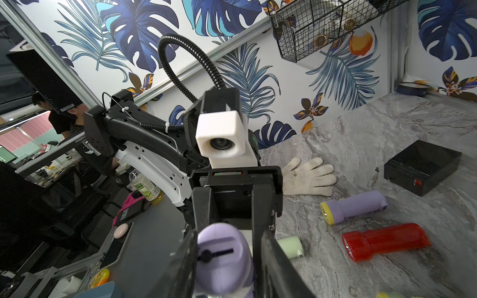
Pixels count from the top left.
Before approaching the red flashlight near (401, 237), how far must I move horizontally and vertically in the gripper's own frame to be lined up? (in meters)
Go 0.289 meters right and 0.169 meters down.
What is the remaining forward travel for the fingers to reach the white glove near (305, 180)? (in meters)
0.325 meters ahead.
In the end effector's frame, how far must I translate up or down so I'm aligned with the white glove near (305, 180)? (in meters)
Move 0.207 meters down.
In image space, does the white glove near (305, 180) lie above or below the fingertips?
The white glove near (305, 180) appears above the fingertips in the frame.
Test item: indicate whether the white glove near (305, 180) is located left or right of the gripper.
Going by the photo, right.
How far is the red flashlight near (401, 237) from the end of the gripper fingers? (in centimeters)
About 35.8 centimeters.
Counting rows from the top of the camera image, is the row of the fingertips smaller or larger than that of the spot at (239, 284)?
The row number is smaller for the fingertips.
